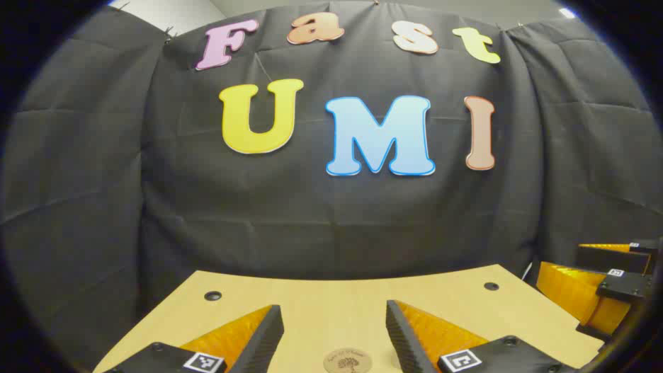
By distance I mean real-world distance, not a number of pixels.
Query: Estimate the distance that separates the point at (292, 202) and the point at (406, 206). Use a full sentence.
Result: The segment joining the point at (292, 202) and the point at (406, 206) has a length of 44.9 centimetres.
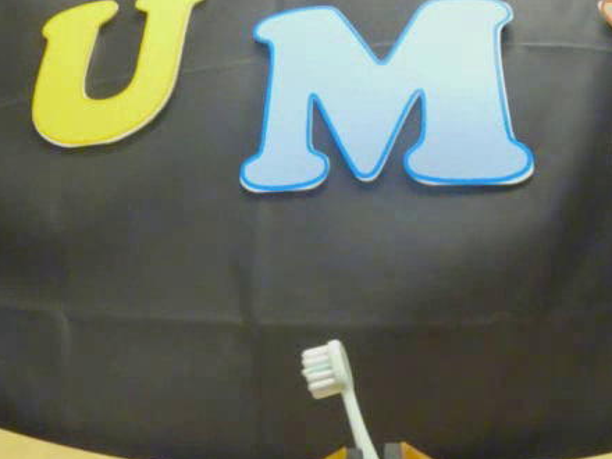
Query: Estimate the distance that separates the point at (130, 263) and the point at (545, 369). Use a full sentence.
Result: The segment joining the point at (130, 263) and the point at (545, 369) has a length of 66.4 centimetres.
